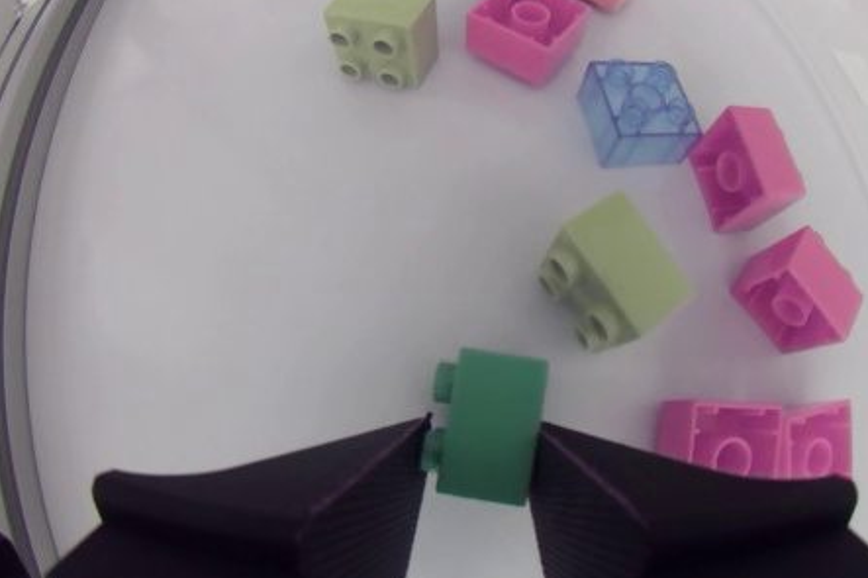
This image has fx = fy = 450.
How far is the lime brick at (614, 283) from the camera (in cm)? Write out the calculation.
True size: about 3.1 cm
Endpoints: (571, 218), (646, 330)
Size in the image = sqrt((646 - 571)^2 + (330 - 218)^2) = 135 px
Depth = focal length * true size / size in the image = 450 * 3.1 / 135 = 10.3 cm
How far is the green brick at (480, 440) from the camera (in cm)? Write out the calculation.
True size: about 3.2 cm
Endpoints: (471, 497), (495, 352)
Size in the image = sqrt((495 - 471)^2 + (497 - 352)^2) = 147 px
Depth = focal length * true size / size in the image = 450 * 3.2 / 147 = 9.8 cm
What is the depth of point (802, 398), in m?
0.125
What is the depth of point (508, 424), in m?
0.094
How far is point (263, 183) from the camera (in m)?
0.132
